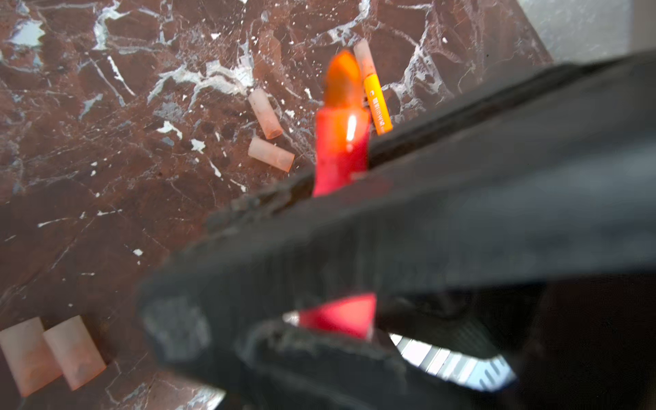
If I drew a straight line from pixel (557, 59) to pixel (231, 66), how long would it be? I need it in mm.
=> 521
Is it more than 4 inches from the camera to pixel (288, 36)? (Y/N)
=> Y.
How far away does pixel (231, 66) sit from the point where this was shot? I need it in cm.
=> 20.1
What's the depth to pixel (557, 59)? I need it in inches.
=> 15.3
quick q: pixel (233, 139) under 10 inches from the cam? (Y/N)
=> Y.
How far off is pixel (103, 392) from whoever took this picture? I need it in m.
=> 0.144
